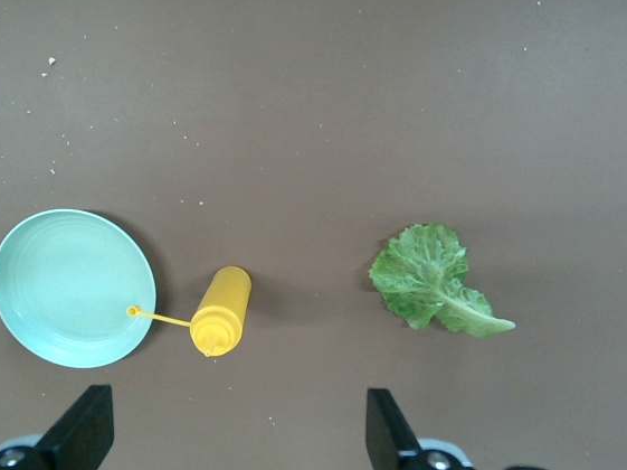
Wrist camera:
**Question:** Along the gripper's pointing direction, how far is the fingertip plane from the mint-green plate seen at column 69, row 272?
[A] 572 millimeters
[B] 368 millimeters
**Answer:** B

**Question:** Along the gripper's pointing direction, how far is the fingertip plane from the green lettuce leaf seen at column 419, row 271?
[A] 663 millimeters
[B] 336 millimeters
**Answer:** B

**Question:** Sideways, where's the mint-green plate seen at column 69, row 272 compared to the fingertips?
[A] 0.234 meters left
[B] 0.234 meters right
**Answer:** A

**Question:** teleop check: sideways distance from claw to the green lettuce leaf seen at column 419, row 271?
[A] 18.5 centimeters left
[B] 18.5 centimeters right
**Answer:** B

